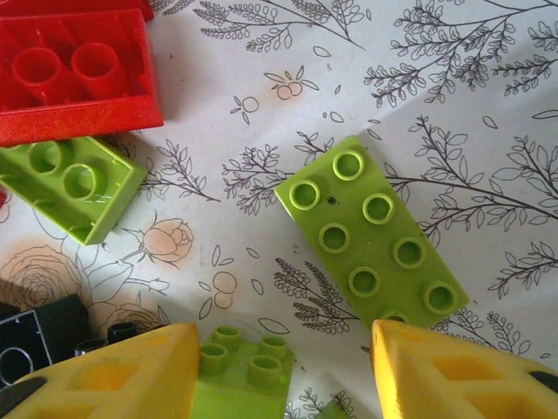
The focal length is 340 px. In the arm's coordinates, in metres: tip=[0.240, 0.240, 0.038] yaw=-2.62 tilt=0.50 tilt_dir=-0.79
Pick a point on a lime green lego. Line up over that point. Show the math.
Lime green lego: pixel (245, 375)
Where the gripper would land: (294, 314)
Error right in the image ≈ -0.011 m
Error up in the image ≈ -0.011 m
Image right, in the arm's axes = (cos(yaw), sin(yaw)) = (cos(-2.62), sin(-2.62)) = (-0.867, -0.498)
Image up, in the arm's axes = (-sin(yaw), cos(yaw)) = (0.498, -0.867)
Move = error right × image right + error up × image up = -0.011 × (-0.867, -0.498) + (-0.011) × (0.498, -0.867) = (0.004, 0.015) m
New position = tip + move = (0.240, 0.240) + (0.004, 0.015) = (0.244, 0.255) m
Length of the move = √(0.004² + 0.015²) = 0.016 m
Lined up before the move (within 0.02 m)? 0.016 < 0.02, so yes
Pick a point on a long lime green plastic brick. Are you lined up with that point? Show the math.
Long lime green plastic brick: pixel (375, 250)
Where the gripper would land: (294, 314)
Error right in the image ≈ 0.027 m
Error up in the image ≈ 0.023 m
Image right, in the arm's axes = (cos(yaw), sin(yaw)) = (cos(-2.62), sin(-2.62)) = (-0.867, -0.498)
Image up, in the arm's axes = (-sin(yaw), cos(yaw)) = (0.498, -0.867)
Move = error right × image right + error up × image up = 0.027 × (-0.867, -0.498) + 0.023 × (0.498, -0.867) = (-0.012, -0.033) m
New position = tip + move = (0.240, 0.240) + (-0.012, -0.033) = (0.228, 0.207) m
Length of the move = √((-0.012)² + (-0.033)²) = 0.035 m
Lined up (within 0.02 m)? 0.035 ≥ 0.02, so no
